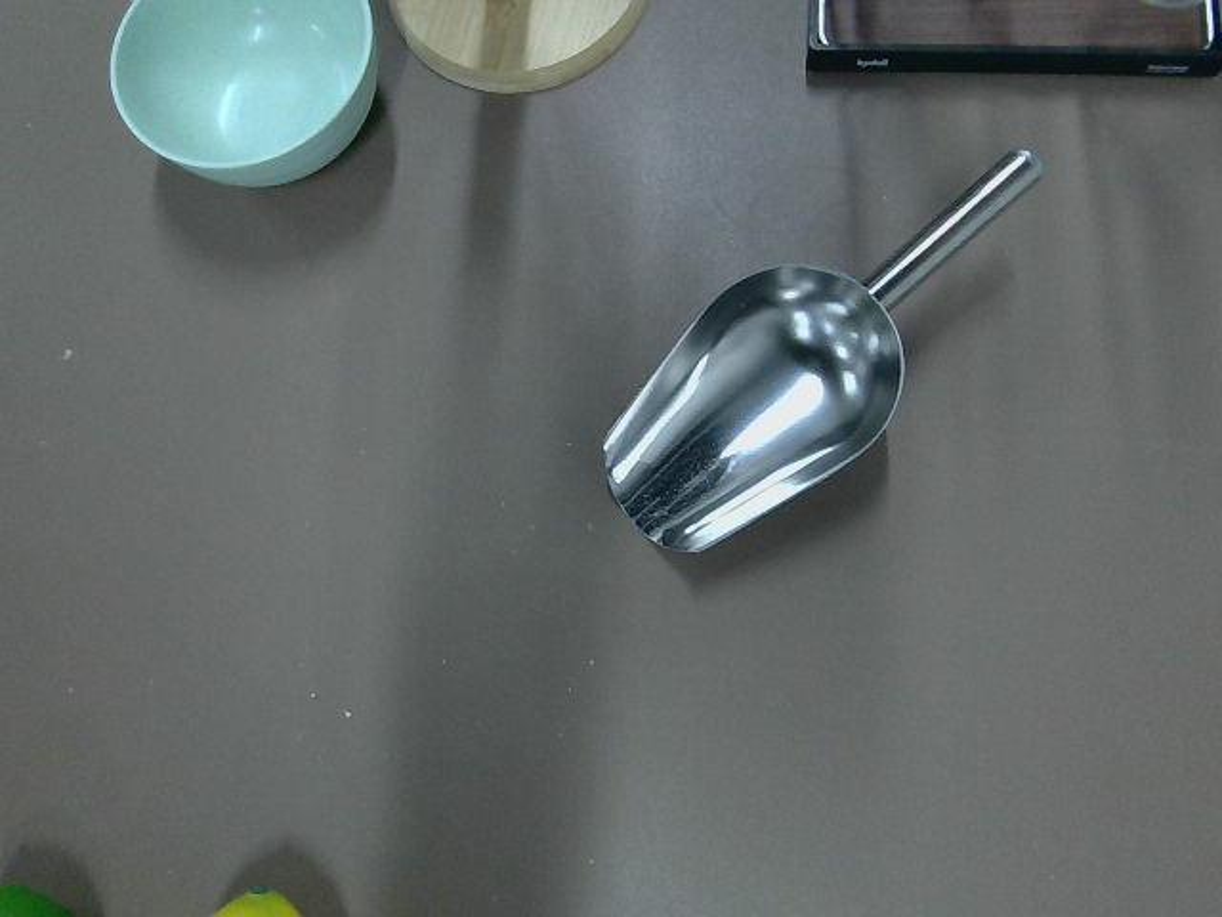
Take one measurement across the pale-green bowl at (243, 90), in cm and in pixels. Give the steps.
Physical size ≈ 12.9 cm
Opposite edges: (113, 92), (373, 92)
Size in the image = 373 - 113 = 260 px
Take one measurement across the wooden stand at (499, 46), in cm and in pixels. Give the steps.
Physical size ≈ 11.3 cm
Opposite edges: (411, 46), (617, 46)
Size in the image = 617 - 411 = 206 px
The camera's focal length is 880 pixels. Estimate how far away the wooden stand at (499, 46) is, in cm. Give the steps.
Distance from the camera = focal length × physical size / size in the image = 880 × 11.3 / 206 = 48.3 cm
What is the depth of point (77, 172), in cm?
49.4
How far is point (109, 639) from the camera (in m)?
0.434
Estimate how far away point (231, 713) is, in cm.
42.1
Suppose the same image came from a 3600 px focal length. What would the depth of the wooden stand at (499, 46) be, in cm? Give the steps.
Distance from the camera = focal length × physical size / size in the image = 3600 × 11.3 / 206 = 197.5 cm
